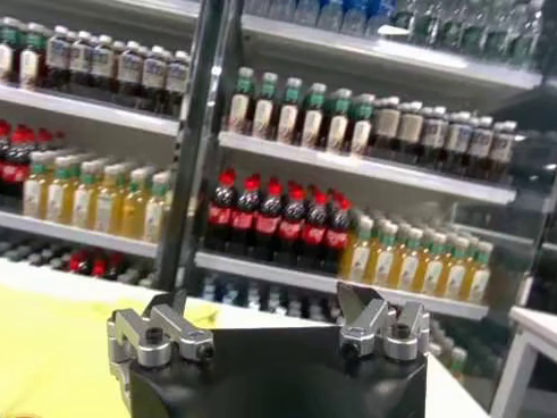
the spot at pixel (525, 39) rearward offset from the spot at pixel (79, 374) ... 735 mm
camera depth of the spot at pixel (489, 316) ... 1069 mm
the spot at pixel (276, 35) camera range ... 975 mm
